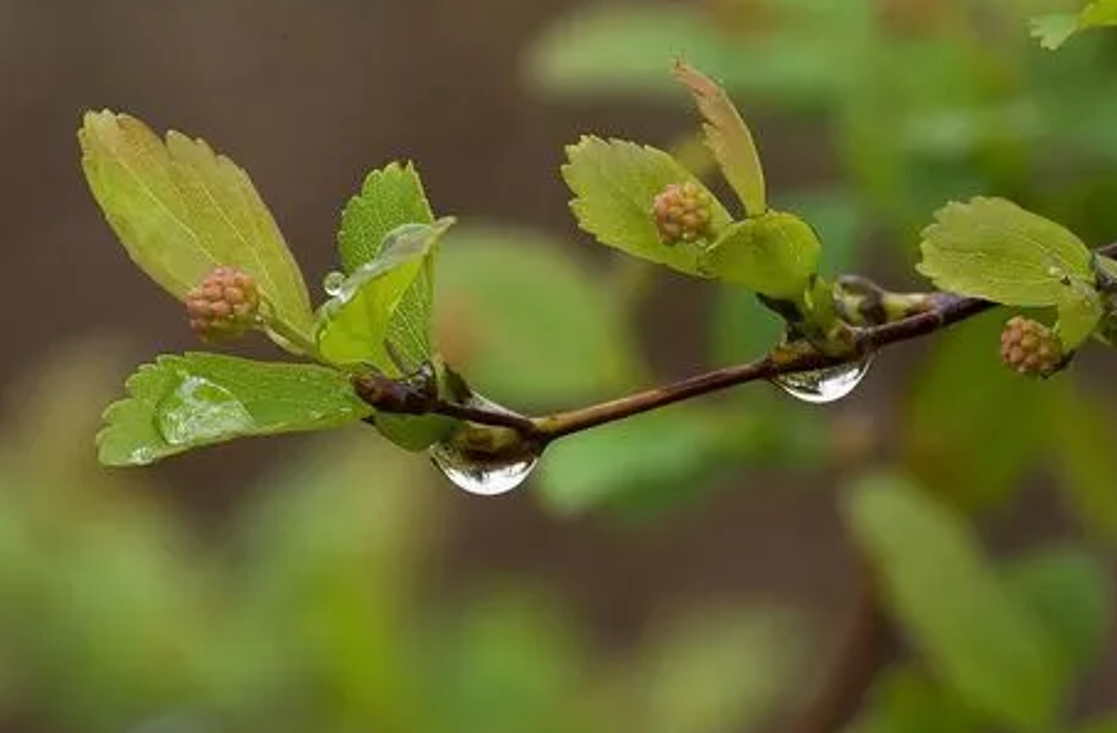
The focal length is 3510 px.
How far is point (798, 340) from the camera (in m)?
0.15
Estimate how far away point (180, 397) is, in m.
0.15
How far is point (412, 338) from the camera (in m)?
0.15
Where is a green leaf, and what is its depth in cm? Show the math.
Location: (220, 404)
Opposite edges: (107, 419), (350, 387)
Size in the image = sqrt((350 - 107)**2 + (419 - 387)**2) = 245 px
True size ~ 1.0 cm
Depth = focal length * true size / size in the image = 3510 * 1.0 / 245 = 14.3 cm
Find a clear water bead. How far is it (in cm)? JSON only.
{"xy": [480, 471], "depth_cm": 15.1}
